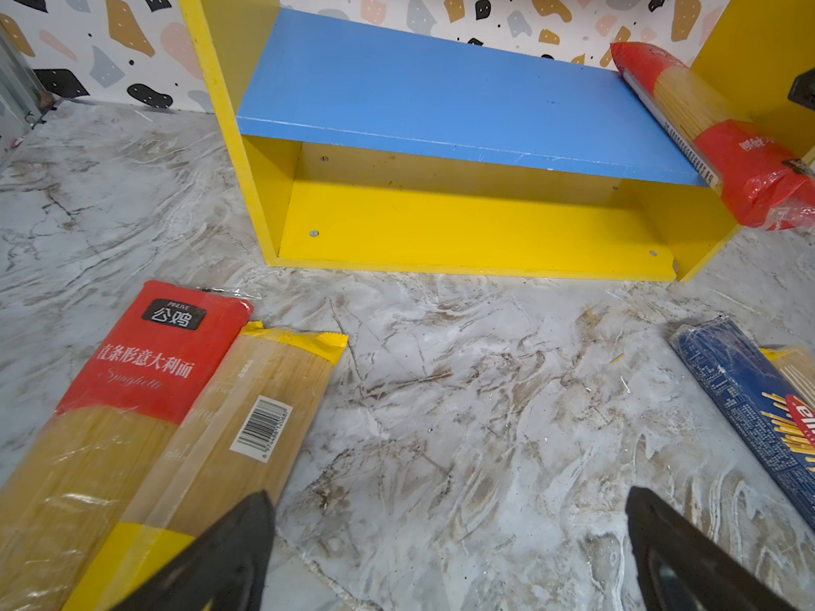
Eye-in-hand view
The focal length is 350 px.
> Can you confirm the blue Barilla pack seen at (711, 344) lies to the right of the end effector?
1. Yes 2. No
1
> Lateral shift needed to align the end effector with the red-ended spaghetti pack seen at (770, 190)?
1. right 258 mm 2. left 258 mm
1
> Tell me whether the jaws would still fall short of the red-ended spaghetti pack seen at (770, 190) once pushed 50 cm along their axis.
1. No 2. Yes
1
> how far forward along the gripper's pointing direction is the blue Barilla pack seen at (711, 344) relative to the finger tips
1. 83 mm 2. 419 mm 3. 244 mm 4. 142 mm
3
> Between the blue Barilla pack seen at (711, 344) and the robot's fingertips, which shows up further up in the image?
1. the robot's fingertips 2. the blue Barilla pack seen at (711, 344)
2
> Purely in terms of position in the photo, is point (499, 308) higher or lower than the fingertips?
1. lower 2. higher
2
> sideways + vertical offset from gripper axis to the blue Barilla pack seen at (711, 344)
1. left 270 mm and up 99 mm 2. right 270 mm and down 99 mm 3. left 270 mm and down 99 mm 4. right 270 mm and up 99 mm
2
